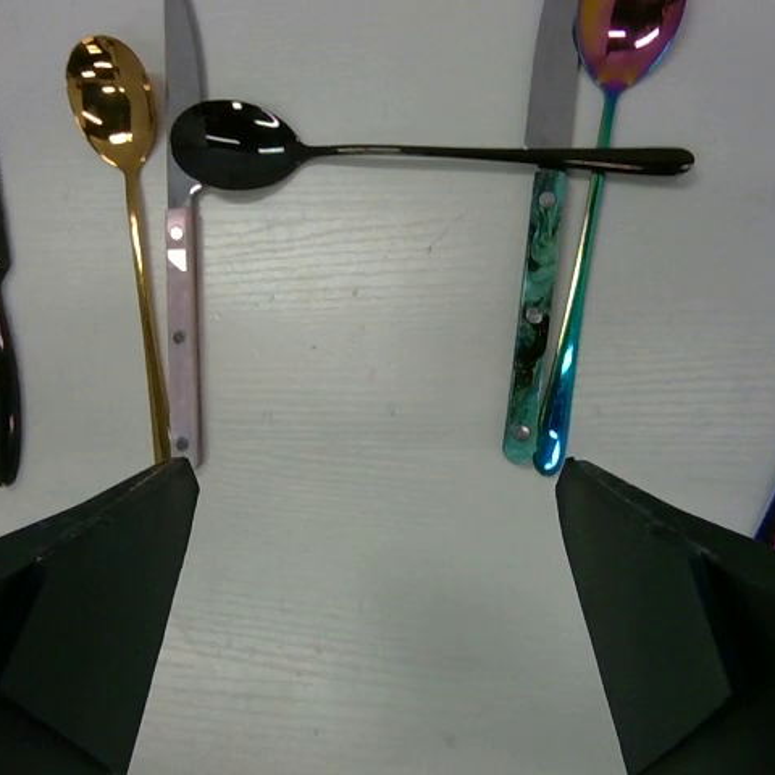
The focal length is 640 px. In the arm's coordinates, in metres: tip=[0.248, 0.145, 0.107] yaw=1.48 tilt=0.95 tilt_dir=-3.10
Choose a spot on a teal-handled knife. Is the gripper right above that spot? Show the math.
Teal-handled knife: pixel (556, 65)
Spot straight below the gripper: (426, 458)
Error right in the image ~ 0.055 m
Error up in the image ~ 0.158 m
Image right, in the arm's axes = (cos(yaw), sin(yaw)) = (cos(1.48), sin(1.48)) = (0.091, 0.996)
Image up, in the arm's axes = (-sin(yaw), cos(yaw)) = (-0.996, 0.091)
Move = error right * image right + error up * image up = 0.055 * (0.091, 0.996) + 0.158 * (-0.996, 0.091) = (-0.152, 0.069) m
New position = tip + move = (0.248, 0.145) + (-0.152, 0.069) = (0.096, 0.214) m
Length of the move = sqrt((-0.152)**2 + 0.069**2) = 0.167 m
Lined up (within 0.02 m)? 0.167 >= 0.02, so no
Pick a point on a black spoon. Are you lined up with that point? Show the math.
Black spoon: pixel (228, 144)
Spot straight below the gripper: (426, 458)
Error right in the image ~ -0.079 m
Error up in the image ~ 0.129 m
Image right, in the arm's axes = (cos(yaw), sin(yaw)) = (cos(1.48), sin(1.48)) = (0.091, 0.996)
Image up, in the arm's axes = (-sin(yaw), cos(yaw)) = (-0.996, 0.091)
Move = error right * image right + error up * image up = -0.079 * (0.091, 0.996) + 0.129 * (-0.996, 0.091) = (-0.136, -0.067) m
New position = tip + move = (0.248, 0.145) + (-0.136, -0.067) = (0.112, 0.078) m
Length of the move = sqrt((-0.136)**2 + (-0.067)**2) = 0.152 m
Lined up (within 0.02 m)? 0.152 >= 0.02, so no
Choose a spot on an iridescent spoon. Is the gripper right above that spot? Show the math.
Iridescent spoon: pixel (624, 36)
Spot straight below the gripper: (426, 458)
Error right in the image ~ 0.078 m
Error up in the image ~ 0.158 m
Image right, in the arm's axes = (cos(yaw), sin(yaw)) = (cos(1.48), sin(1.48)) = (0.091, 0.996)
Image up, in the arm's axes = (-sin(yaw), cos(yaw)) = (-0.996, 0.091)
Move = error right * image right + error up * image up = 0.078 * (0.091, 0.996) + 0.158 * (-0.996, 0.091) = (-0.150, 0.092) m
New position = tip + move = (0.248, 0.145) + (-0.150, 0.092) = (0.098, 0.237) m
Length of the move = sqrt((-0.150)**2 + 0.092**2) = 0.176 m
Lined up (within 0.02 m)? 0.176 >= 0.02, so no
